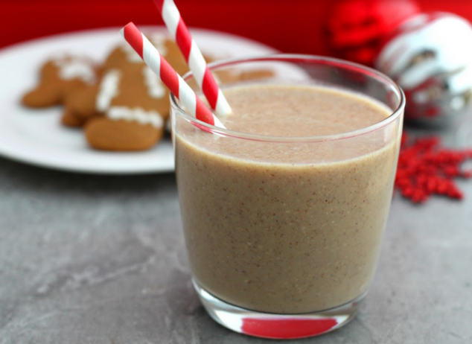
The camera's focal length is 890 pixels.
- would the clear glass tumbler be more than 1.2 in across
- Yes
- Give me the width of the red and white striped straw at (168, 75), please.
- Around 0.2 in
- how far is the glass base at (278, 320) from the red and white striped straw at (168, 75) in real life
- Around 4.0 in
- Next: overall length of the glass base.
- Around 2.1 in
- Let me know the length of the glass rim.
- Around 3.6 in
- Let me know the depth of the red and white striped straw at (168, 75).
- Around 12.3 in
